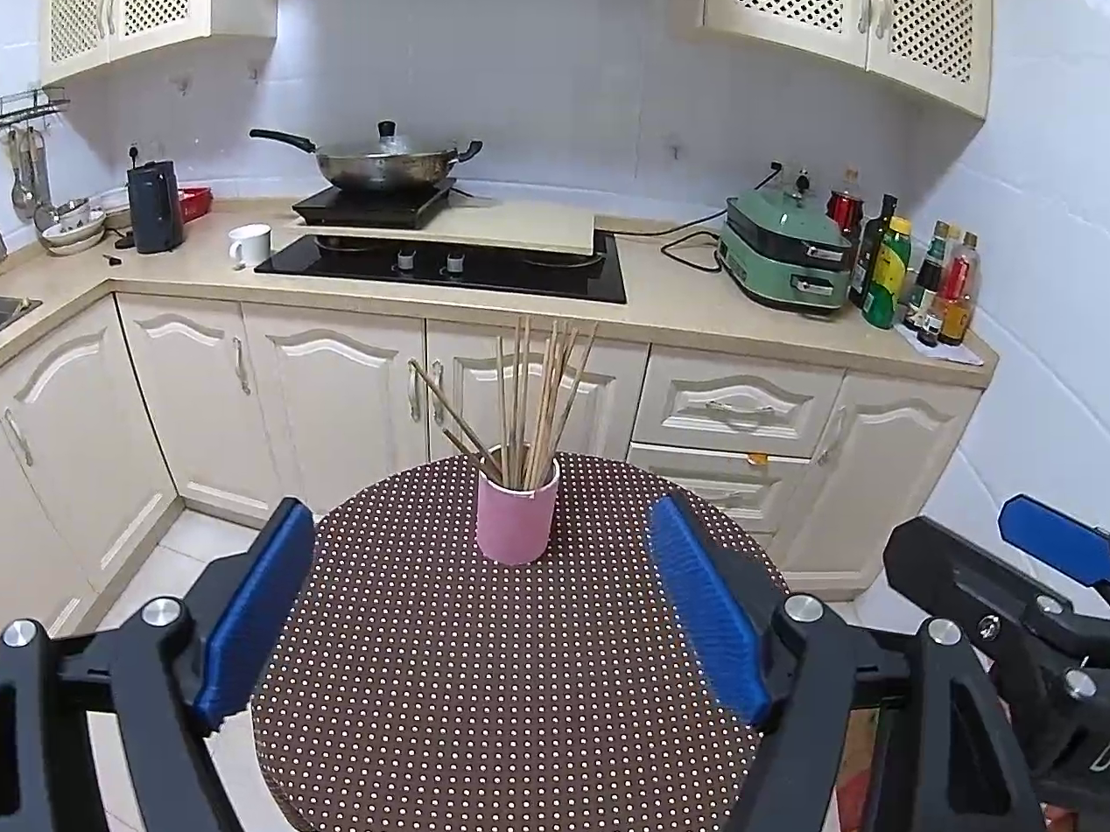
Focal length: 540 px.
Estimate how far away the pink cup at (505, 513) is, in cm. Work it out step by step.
Actual size ≈ 7.7 cm
Edges: (476, 513), (553, 513)
Size in the image = 553 − 476 = 77 px
Distance from the camera = focal length × actual size / size in the image = 540 × 7.7 / 77 = 54.0 cm
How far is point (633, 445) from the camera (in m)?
1.002
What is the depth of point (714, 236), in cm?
127.8
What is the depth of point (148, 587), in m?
1.156
